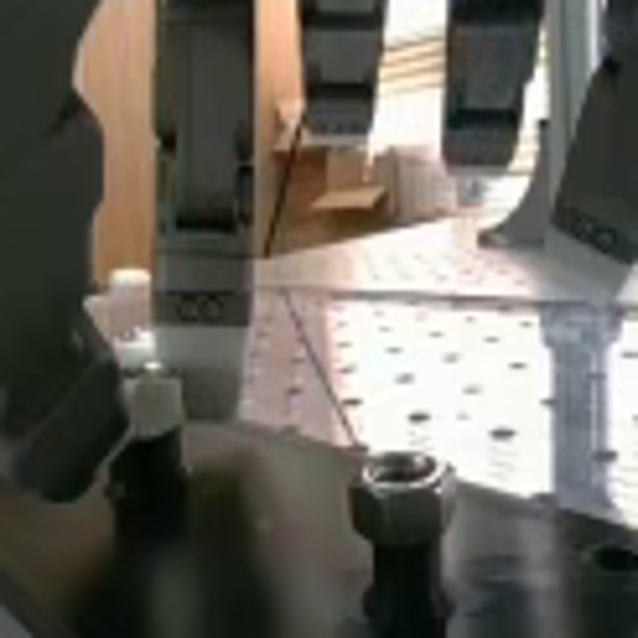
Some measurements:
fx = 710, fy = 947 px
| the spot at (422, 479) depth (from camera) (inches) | 3.7 |
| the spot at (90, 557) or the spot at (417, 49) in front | spot at (90, 557) |
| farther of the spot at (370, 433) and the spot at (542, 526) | spot at (370, 433) |
